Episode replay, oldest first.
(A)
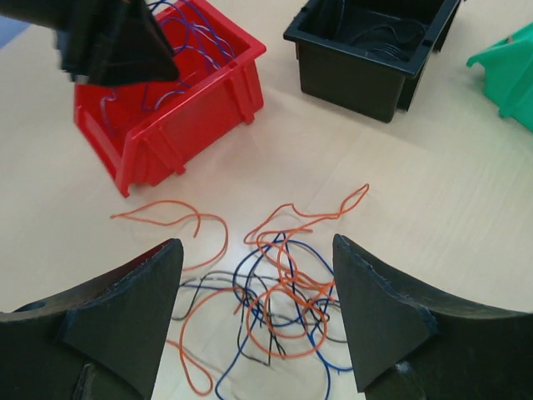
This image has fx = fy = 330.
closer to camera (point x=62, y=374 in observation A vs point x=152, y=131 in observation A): point x=62, y=374 in observation A
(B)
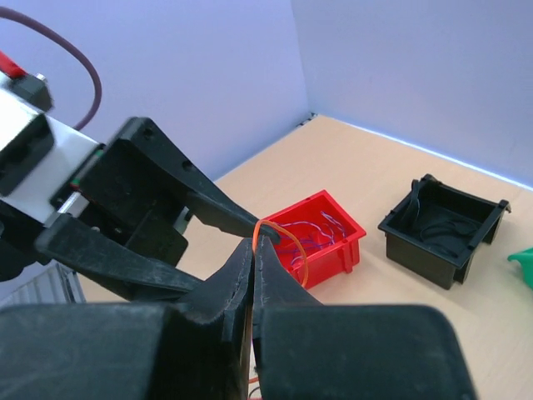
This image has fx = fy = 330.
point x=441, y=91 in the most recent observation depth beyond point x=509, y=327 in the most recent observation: 0.181 meters
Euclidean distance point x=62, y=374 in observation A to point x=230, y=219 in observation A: 0.243 meters
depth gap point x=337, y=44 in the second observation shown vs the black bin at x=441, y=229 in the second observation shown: 0.186 meters
